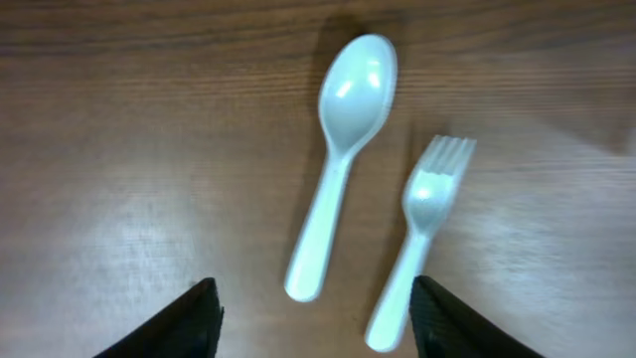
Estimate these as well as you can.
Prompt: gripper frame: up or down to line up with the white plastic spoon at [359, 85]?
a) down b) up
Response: b

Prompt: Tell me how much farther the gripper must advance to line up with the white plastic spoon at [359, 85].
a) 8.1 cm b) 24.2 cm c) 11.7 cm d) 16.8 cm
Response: a

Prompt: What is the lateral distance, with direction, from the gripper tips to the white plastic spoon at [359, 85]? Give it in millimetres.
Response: right 19 mm

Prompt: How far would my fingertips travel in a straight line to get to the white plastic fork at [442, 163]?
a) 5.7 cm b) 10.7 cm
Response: b

